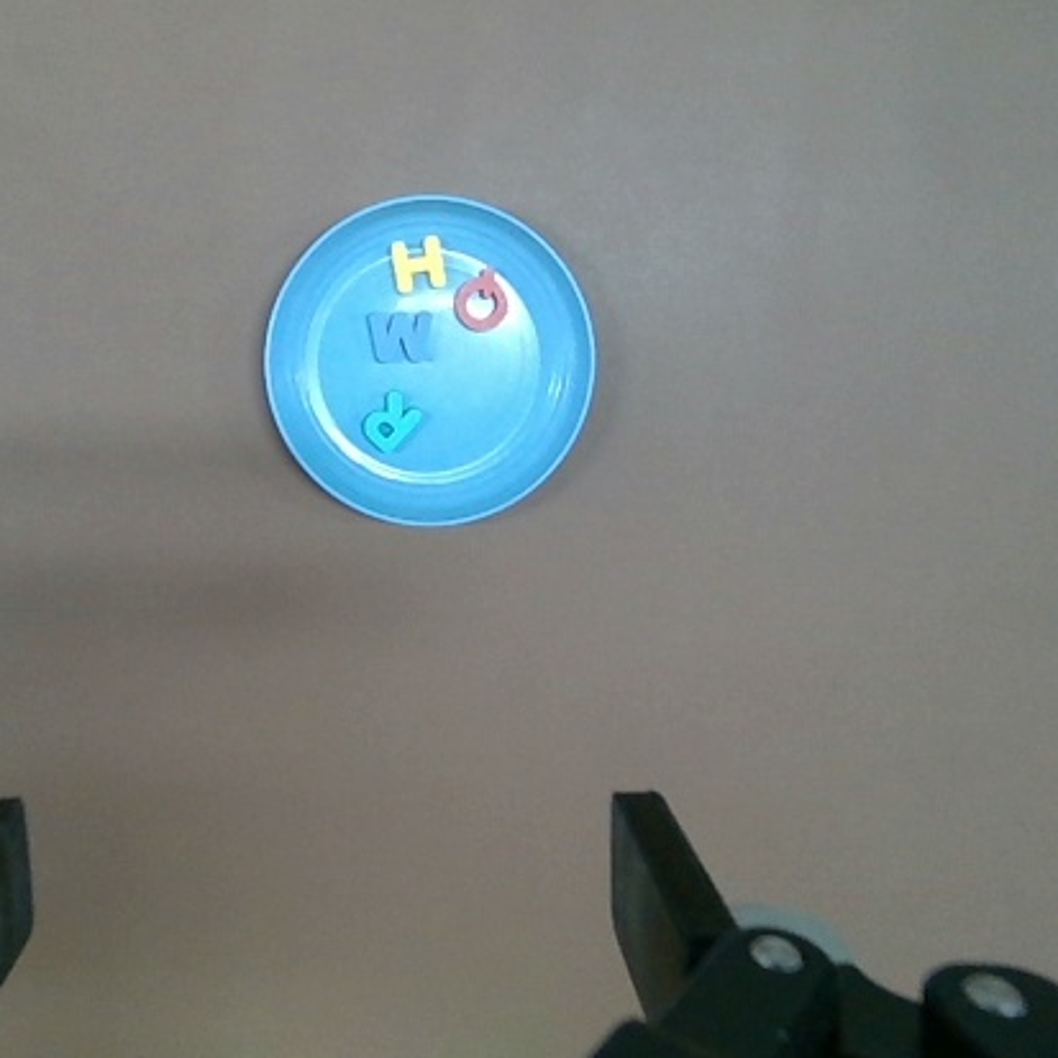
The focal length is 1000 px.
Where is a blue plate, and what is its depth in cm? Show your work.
Position in the image: (429, 359)
Endpoints: (265, 359), (593, 359)
Span in pixels = 593 − 265 = 328 px
True span ≈ 19.7 cm
Depth = focal length × true span ÷ span in pixels = 1000 × 19.7 ÷ 328 = 60.1 cm
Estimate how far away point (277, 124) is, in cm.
60.1
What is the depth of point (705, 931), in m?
0.11
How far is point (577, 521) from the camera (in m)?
0.63
